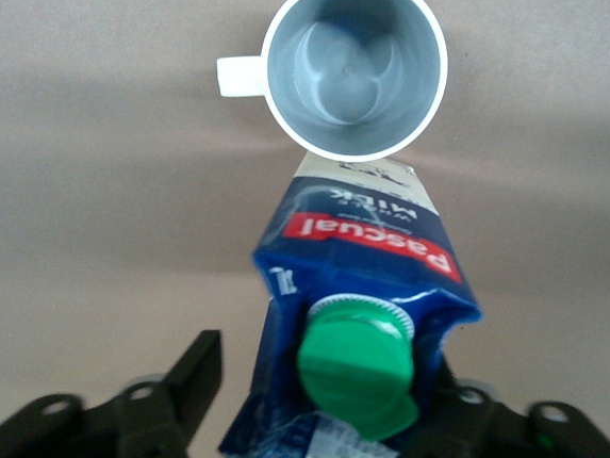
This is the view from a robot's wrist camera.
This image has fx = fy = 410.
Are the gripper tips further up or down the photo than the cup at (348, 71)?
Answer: Down
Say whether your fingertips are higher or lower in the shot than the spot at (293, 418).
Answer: Higher
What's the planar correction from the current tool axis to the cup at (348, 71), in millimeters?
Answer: Right 13 millimeters, then up 141 millimeters
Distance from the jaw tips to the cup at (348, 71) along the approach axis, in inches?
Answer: 4.6 inches
